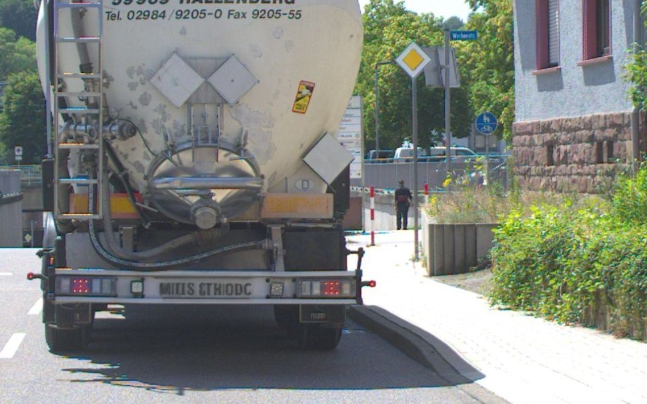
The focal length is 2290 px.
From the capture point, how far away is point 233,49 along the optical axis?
1673cm

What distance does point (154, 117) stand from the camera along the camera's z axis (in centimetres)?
1681

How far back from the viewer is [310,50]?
16901 mm

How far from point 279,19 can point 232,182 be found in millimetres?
1291

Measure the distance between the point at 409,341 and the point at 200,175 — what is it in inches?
170

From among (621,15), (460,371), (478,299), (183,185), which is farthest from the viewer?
(621,15)

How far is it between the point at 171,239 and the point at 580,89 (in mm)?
18253

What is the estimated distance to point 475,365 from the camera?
57.3 ft

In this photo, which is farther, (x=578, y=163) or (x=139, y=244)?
(x=578, y=163)

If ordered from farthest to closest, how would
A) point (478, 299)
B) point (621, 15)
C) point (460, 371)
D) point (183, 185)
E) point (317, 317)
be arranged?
point (621, 15) > point (478, 299) > point (317, 317) > point (460, 371) > point (183, 185)

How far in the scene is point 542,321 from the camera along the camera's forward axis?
20.6 metres

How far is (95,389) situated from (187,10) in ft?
9.35

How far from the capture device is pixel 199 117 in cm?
1673

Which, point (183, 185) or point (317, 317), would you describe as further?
point (317, 317)

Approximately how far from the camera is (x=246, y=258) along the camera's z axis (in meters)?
17.1

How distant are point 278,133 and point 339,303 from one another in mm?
1322

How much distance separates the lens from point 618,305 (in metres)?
19.3

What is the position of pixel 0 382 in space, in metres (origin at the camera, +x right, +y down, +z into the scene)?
(-2.32, 1.29, 16.38)

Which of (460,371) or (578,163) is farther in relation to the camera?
(578,163)

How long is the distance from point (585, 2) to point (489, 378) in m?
18.4

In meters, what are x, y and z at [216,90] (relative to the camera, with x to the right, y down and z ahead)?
(-0.78, -0.81, 16.68)

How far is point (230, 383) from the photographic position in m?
16.6

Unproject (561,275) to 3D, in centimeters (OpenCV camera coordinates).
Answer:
(223, 68, 2140)
